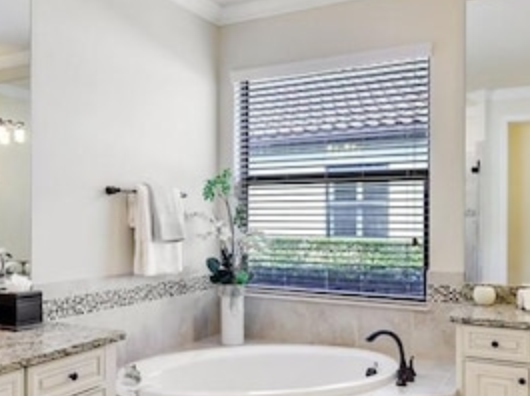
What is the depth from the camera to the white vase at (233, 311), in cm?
363.1
